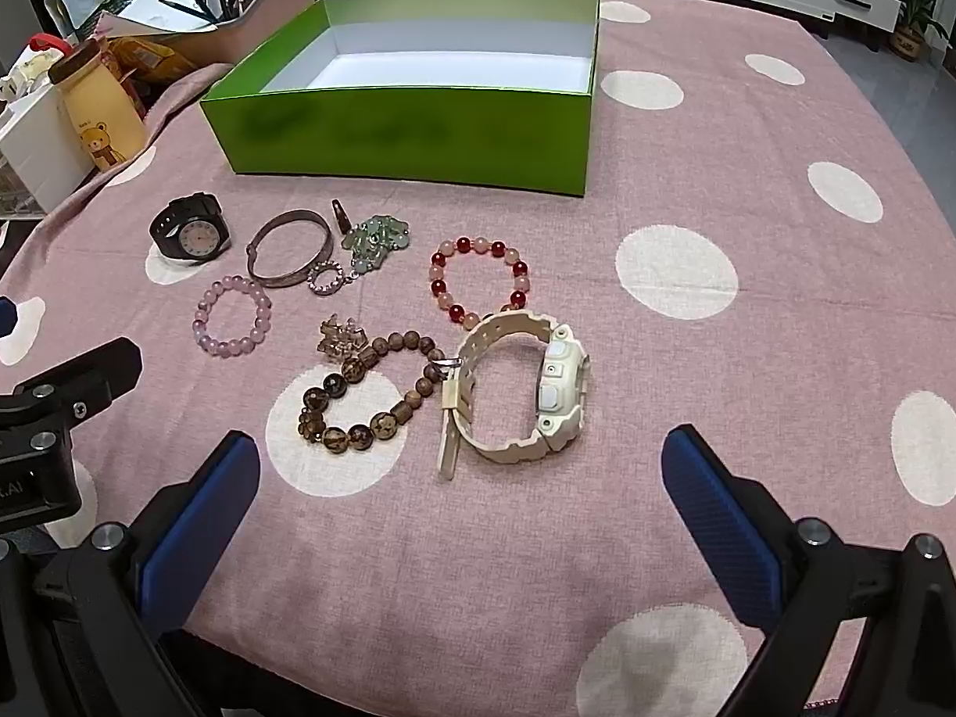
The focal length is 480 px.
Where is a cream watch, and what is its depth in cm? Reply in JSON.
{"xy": [567, 367], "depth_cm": 17.8}
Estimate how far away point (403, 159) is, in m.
0.301
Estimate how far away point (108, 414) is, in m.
0.228
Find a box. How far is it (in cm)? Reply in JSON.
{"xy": [384, 91], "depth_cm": 26.0}
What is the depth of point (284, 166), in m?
0.332
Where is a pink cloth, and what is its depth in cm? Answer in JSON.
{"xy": [532, 600], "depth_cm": 16.1}
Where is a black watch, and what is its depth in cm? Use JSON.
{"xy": [189, 229], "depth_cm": 27.5}
